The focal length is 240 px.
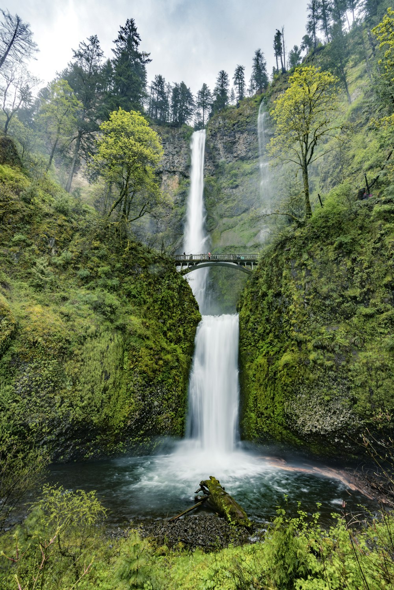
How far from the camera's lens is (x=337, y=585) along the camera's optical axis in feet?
9.21

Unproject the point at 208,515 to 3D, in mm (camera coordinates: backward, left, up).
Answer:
(-6277, -306, -5811)

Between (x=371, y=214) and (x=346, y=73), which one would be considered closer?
(x=371, y=214)

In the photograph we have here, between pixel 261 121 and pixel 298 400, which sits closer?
pixel 298 400

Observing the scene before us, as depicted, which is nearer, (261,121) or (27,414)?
(27,414)

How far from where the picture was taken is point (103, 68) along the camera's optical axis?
22766 millimetres

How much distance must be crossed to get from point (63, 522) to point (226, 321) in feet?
38.6

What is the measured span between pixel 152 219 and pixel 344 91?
26.7 metres

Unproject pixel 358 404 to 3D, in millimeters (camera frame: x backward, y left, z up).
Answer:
(-8492, -5752, -3896)

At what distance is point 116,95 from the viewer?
2181 cm

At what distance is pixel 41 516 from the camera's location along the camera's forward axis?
4.86m

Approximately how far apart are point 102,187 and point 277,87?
3264cm

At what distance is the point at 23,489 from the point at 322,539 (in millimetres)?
6414

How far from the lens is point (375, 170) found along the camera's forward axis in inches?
572

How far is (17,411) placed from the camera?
749 centimetres

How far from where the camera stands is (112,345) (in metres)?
10.5

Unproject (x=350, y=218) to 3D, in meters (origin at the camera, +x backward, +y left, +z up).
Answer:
(-11.21, -7.21, 3.61)

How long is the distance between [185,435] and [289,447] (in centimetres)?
476

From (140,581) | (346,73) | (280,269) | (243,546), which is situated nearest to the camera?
(140,581)

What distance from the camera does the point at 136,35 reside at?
2431 centimetres

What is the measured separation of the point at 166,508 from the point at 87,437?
3.94 metres

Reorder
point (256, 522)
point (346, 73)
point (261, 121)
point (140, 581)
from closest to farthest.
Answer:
point (140, 581) → point (256, 522) → point (346, 73) → point (261, 121)

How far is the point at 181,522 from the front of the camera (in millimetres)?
5980
